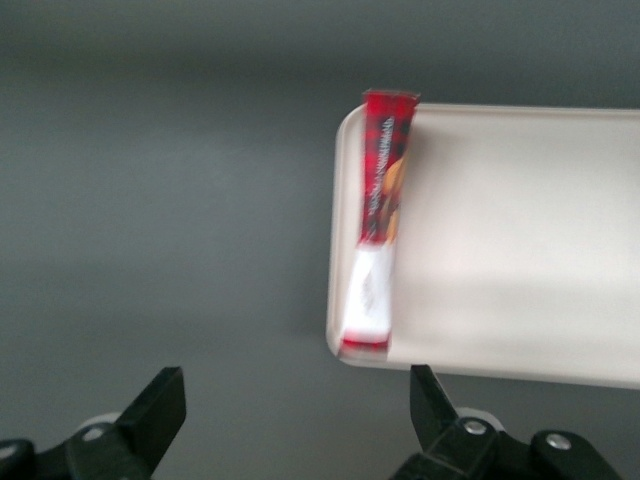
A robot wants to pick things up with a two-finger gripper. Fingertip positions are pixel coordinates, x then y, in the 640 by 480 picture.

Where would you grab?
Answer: [[346, 223], [408, 229]]

